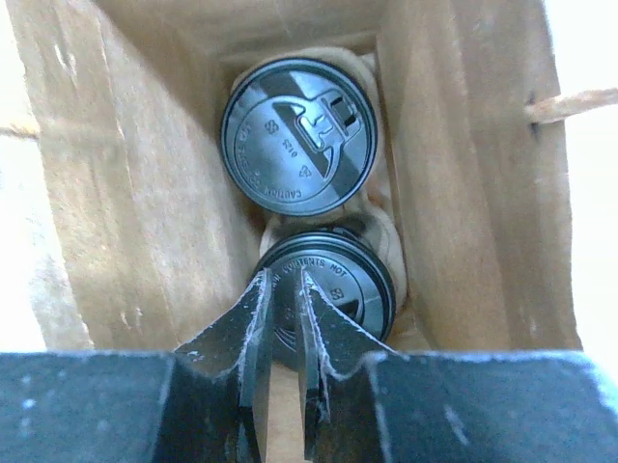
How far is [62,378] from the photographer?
3.2cm

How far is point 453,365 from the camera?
34 mm

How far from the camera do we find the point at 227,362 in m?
0.071

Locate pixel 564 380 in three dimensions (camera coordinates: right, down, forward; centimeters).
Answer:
(2.0, 1.2, 3.4)

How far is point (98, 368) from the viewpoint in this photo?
0.107 feet

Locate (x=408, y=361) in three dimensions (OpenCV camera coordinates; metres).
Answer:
(0.008, 0.011, 0.034)

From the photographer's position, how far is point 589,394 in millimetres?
33

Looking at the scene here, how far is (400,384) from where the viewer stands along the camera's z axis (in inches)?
1.30

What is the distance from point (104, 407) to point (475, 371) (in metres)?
0.029

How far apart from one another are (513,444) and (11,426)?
0.120ft

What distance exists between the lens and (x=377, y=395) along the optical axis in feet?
0.110

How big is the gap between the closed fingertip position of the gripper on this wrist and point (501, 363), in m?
0.118

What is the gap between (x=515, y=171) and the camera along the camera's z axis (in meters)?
0.130

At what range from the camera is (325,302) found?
0.360 feet

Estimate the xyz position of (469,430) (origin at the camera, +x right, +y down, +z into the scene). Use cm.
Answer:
(1.2, 1.5, 3.1)

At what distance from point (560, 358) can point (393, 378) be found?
0.55 inches

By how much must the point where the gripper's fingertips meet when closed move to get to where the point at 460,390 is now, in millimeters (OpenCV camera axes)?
(21, -5, -117)
